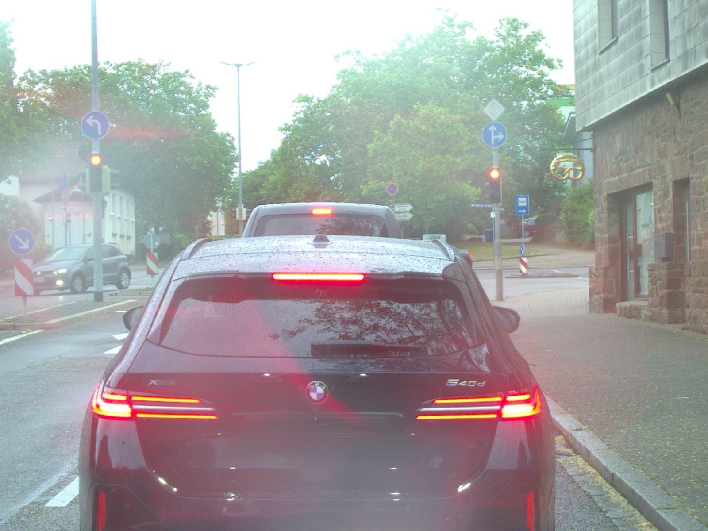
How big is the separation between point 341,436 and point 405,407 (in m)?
0.24

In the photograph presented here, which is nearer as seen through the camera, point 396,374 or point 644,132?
point 396,374

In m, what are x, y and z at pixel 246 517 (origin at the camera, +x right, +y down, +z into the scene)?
(-0.37, 0.86, 5.26)

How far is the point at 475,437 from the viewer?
5.37m

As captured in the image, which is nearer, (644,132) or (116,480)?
(116,480)

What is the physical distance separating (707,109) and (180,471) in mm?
16119

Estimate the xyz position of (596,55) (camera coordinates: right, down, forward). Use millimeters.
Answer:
(4235, -3635, 26384)

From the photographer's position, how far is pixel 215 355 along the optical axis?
5365 mm

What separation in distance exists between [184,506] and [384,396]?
80 cm

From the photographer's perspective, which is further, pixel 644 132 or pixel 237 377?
pixel 644 132

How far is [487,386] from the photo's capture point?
17.6 ft

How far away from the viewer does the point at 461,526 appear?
5282 mm

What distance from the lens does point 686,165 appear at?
2145cm

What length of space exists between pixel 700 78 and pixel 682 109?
1.22 m

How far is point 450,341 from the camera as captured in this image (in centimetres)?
529

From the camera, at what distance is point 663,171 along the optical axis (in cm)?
2277

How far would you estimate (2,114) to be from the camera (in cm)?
5693

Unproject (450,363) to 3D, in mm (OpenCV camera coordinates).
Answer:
(336, 340, 5292)

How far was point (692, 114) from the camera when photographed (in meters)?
20.8

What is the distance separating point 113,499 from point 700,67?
614 inches

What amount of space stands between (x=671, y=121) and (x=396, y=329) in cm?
1751
